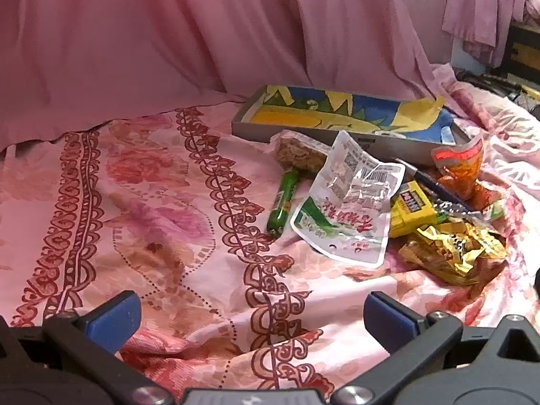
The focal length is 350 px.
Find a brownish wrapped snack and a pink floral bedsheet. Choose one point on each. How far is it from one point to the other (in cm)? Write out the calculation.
Brownish wrapped snack: pixel (300, 153), depth ≈ 41.6 cm
Pink floral bedsheet: pixel (166, 222), depth ≈ 31.0 cm
Gap in the image plane ≈ 15.7 cm
Depth gap = 41.6 - 31.0 = 10.6 cm
Total distance = √(gap in the image plane² + depth gap²) = √(15.7² + 10.6²) = 18.9 cm
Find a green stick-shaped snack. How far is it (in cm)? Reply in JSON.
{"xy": [283, 203], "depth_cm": 36.2}
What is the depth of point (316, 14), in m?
0.688
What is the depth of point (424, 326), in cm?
9.5
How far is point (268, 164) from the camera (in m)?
0.447
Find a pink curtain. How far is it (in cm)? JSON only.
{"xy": [156, 0], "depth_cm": 58.7}
